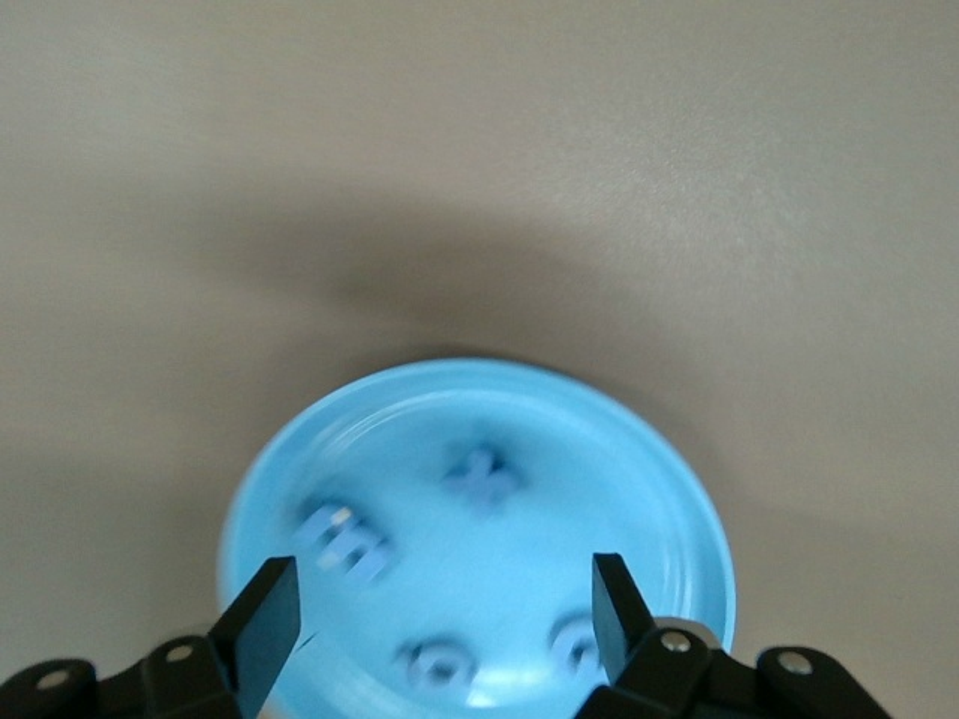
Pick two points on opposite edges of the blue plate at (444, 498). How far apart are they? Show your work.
Physical size ≈ 19.0 cm
Edge pixels: (224, 539), (724, 539)
Size in pixels = 724 - 224 = 500 px
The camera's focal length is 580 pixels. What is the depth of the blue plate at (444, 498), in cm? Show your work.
Depth = focal length * physical size / size in pixels = 580 * 19.0 / 500 = 22.0 cm
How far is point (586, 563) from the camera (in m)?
0.236
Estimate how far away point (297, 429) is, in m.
0.214
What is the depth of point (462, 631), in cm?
24.9
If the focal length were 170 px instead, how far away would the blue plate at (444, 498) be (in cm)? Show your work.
Depth = focal length * physical size / size in pixels = 170 * 19.0 / 500 = 6.5 cm
